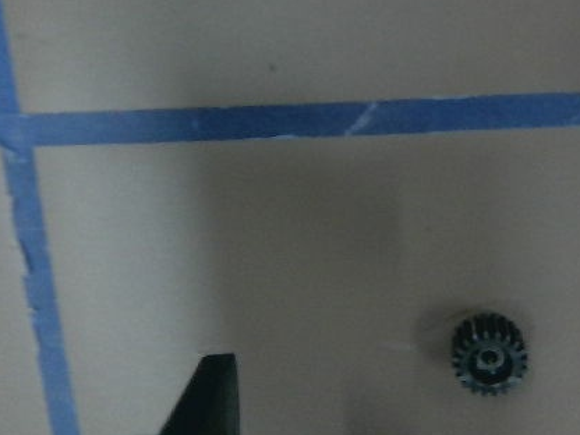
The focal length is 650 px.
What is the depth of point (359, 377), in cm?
20.3
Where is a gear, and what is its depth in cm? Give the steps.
Location: (490, 356)
Edge pixels: (489, 313), (489, 393)
Size in pixels = 393 - 313 = 80 px
Real size ≈ 2.3 cm
Distance from the camera = focal length × real size / size in pixels = 650 × 2.3 / 80 = 18.7 cm
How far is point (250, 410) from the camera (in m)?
0.209
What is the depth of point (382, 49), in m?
0.177
